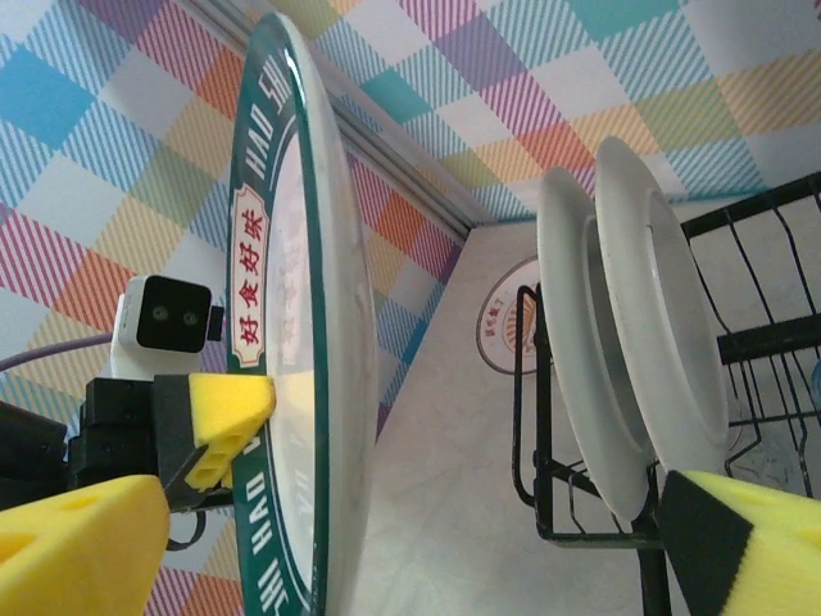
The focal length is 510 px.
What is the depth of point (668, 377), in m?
0.203
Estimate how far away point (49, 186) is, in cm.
61.8
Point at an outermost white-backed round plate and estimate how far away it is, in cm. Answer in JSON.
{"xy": [588, 359], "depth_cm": 22.3}
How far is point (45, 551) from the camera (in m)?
0.065
